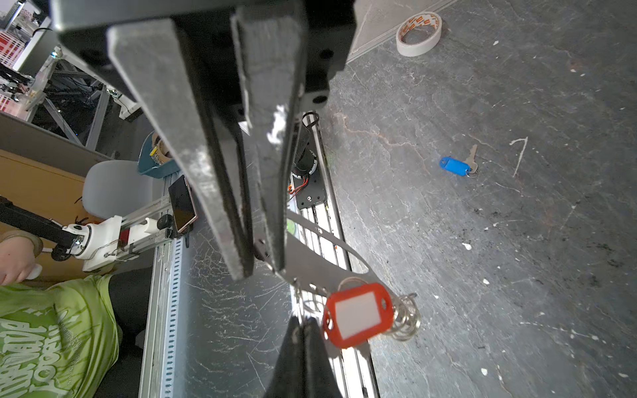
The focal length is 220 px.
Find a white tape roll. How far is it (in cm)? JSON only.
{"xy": [423, 18], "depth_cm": 50.3}
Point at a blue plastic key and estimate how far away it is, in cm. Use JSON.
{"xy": [459, 167], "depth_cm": 39.2}
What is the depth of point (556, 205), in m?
0.326
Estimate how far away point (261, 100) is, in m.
0.069
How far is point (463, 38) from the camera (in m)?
0.466
